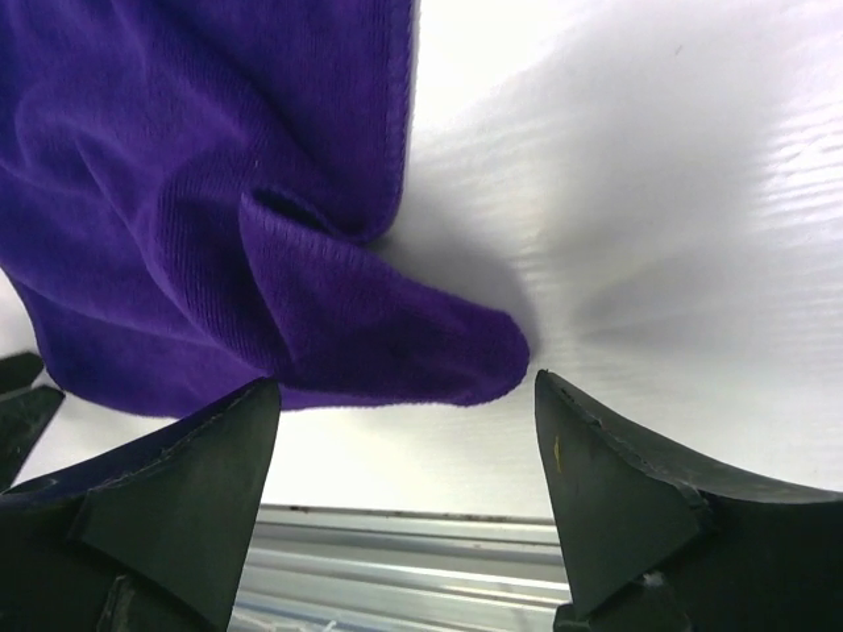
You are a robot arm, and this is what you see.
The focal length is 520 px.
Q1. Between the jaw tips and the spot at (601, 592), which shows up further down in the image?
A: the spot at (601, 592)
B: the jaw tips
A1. A

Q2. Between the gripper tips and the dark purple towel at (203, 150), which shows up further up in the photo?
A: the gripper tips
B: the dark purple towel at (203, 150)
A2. B

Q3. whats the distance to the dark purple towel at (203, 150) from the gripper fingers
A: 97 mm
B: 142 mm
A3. A

